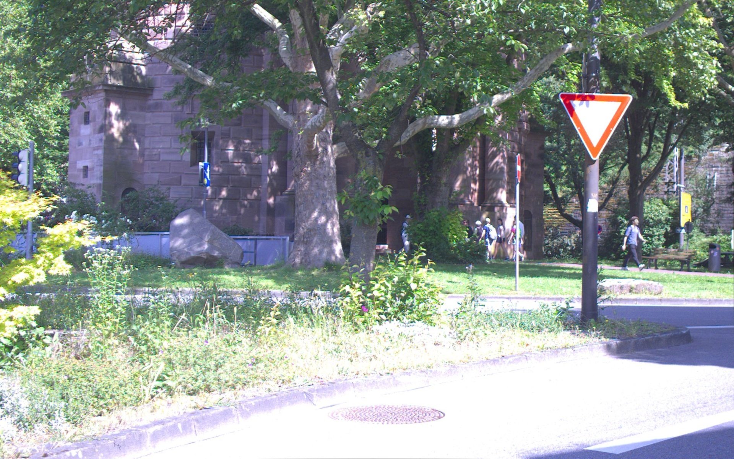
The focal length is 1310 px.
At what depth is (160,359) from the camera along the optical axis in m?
11.4

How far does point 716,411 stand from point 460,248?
3256 centimetres

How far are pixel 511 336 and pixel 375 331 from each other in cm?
140

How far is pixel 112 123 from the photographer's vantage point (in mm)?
50626

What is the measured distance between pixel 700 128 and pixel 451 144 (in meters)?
31.4

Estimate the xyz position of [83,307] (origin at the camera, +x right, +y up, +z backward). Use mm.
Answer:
(-2908, -846, -13535)

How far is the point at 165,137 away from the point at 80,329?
1526 inches

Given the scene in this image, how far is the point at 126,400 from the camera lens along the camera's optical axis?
864 centimetres

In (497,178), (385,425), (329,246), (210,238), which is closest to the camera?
(385,425)

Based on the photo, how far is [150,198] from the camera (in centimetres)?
4585

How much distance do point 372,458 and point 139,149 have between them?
43981mm

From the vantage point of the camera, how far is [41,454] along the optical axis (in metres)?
7.47

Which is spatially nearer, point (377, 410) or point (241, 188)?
point (377, 410)

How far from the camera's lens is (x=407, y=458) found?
318 inches

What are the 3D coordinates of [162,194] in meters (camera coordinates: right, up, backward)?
(-7.11, 1.04, -46.09)

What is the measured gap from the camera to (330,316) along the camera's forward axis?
12.6 m

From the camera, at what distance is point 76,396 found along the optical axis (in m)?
8.46

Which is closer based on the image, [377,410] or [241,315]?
[377,410]

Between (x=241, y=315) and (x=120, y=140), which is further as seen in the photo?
(x=120, y=140)

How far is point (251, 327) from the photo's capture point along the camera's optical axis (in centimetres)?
1282

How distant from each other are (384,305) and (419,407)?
3.37 m

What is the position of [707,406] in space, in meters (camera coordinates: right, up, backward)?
(2.64, -1.39, -10.09)

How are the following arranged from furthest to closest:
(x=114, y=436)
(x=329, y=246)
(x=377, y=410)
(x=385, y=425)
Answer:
(x=329, y=246)
(x=377, y=410)
(x=385, y=425)
(x=114, y=436)
